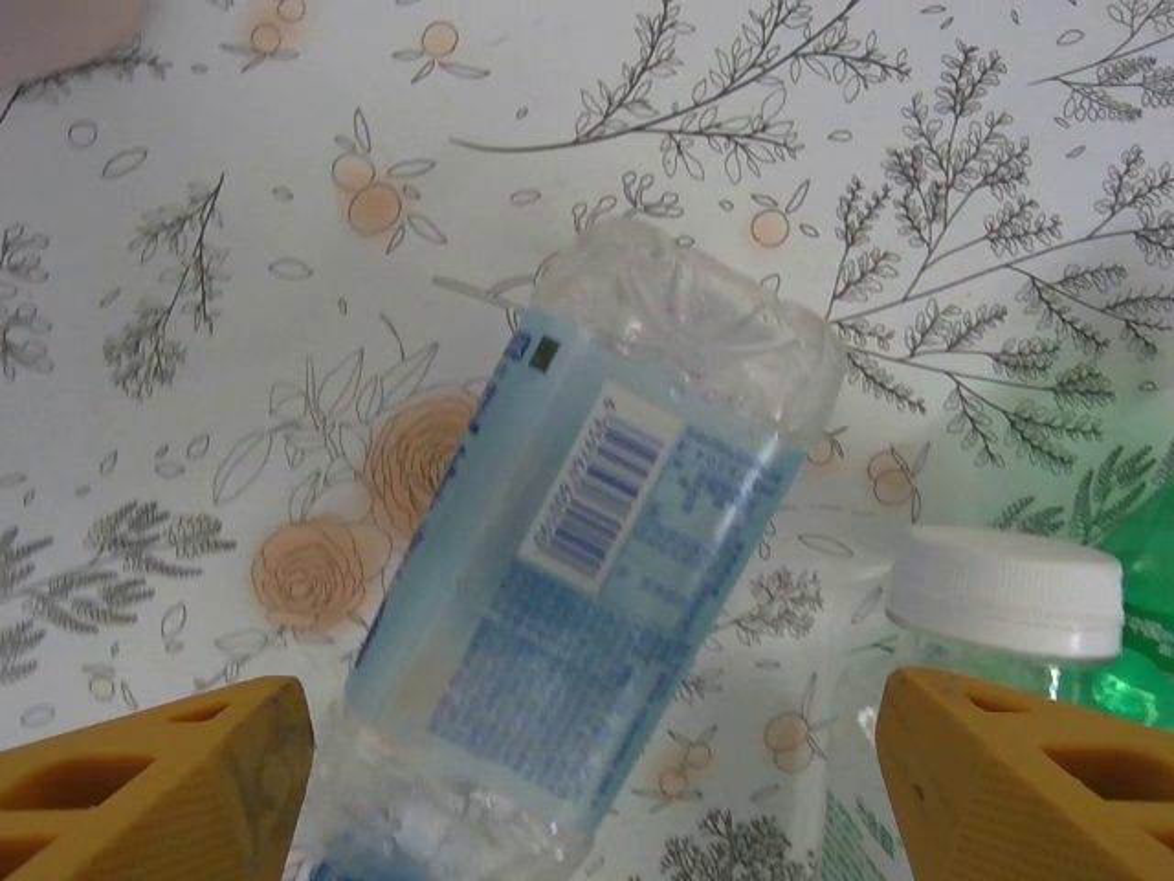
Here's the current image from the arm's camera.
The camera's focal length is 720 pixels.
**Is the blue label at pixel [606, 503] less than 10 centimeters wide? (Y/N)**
Y

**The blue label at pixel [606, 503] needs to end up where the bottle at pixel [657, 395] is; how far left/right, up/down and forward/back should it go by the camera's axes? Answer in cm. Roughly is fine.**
1 right, then 2 up, then 0 back

